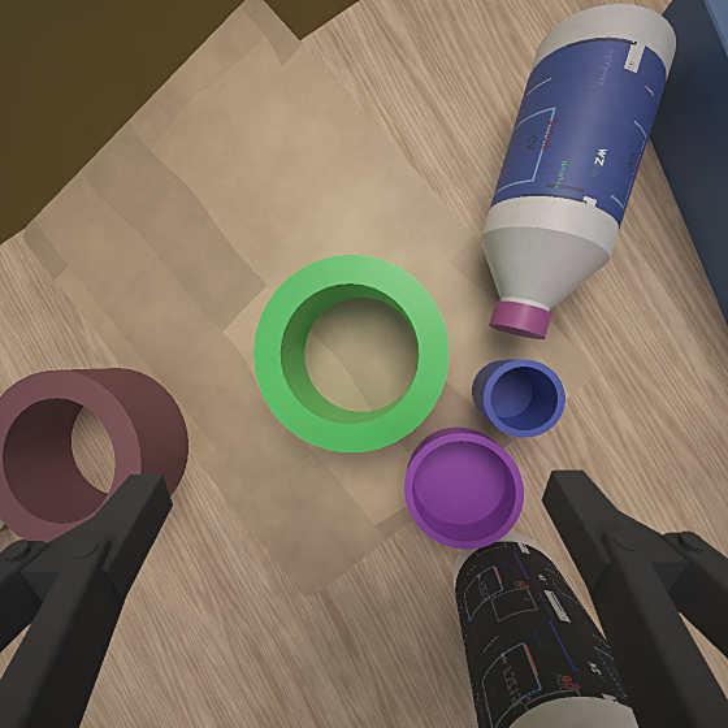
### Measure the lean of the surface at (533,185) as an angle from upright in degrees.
56

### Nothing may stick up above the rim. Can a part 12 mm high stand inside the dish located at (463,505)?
Yep

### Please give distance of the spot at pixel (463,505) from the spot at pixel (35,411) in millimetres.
278

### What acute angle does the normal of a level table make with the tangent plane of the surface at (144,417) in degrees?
0

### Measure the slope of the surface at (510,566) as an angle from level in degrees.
90

